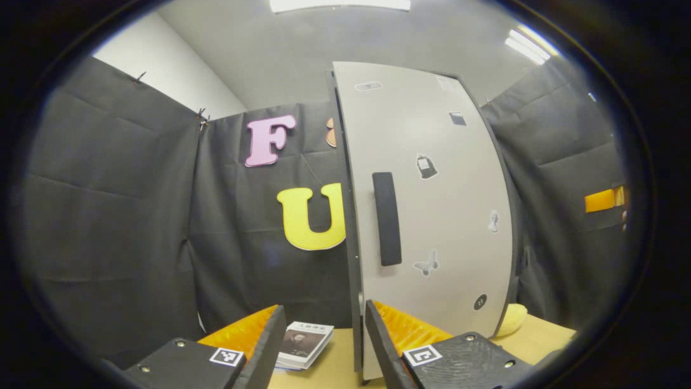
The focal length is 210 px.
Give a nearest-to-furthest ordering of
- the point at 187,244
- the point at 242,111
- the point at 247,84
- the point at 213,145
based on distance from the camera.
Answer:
1. the point at 187,244
2. the point at 213,145
3. the point at 247,84
4. the point at 242,111

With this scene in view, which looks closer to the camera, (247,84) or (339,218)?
(339,218)

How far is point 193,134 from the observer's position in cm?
94.2

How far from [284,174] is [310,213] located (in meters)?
0.267

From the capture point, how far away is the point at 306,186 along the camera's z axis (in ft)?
3.178

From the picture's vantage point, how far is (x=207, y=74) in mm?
1409

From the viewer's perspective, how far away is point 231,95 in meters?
1.991

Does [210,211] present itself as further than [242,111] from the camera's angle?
No

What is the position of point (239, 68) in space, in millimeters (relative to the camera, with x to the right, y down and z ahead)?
(-1123, -1649, 1630)

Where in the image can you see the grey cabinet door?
(439, 191)

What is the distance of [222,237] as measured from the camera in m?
0.839

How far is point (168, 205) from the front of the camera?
699 mm

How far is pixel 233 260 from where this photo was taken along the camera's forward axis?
2.726ft

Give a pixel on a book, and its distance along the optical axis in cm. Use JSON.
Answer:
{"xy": [302, 344], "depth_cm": 46.9}

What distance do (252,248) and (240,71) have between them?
2.207 m

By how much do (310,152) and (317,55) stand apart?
1.577 metres

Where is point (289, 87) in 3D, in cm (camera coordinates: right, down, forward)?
(-66.2, -155.8, 218.2)

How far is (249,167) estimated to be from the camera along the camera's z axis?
991 mm

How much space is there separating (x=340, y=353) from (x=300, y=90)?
9.399 ft
